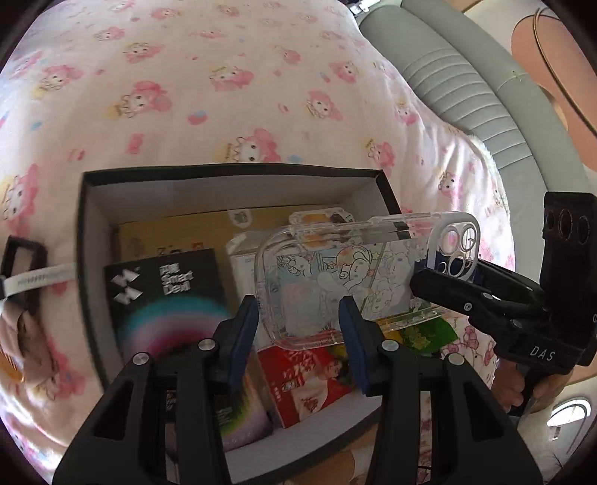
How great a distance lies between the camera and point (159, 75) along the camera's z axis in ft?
0.734

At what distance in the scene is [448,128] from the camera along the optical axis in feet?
1.411

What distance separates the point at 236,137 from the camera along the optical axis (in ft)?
0.847

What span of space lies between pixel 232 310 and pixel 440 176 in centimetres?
43.5

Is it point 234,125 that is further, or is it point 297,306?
point 234,125

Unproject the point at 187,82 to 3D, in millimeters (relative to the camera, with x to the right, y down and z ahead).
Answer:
(-160, -237, 245)

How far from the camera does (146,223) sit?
17.5 cm

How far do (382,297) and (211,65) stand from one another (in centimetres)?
40.6

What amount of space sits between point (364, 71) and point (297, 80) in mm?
212

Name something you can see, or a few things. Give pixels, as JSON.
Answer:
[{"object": "clear phone case", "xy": [335, 276]}, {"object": "black box", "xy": [90, 231]}]

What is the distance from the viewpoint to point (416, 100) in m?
0.474

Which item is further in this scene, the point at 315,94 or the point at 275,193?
the point at 315,94

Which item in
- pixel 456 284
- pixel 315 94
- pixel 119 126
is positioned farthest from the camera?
pixel 315 94

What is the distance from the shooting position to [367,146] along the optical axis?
369 mm

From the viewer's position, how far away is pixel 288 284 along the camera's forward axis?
13.1cm

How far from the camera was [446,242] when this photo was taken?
140 millimetres

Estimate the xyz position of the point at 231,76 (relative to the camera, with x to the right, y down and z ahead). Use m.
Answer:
(-0.105, -0.268, 0.285)

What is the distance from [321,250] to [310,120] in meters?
0.285
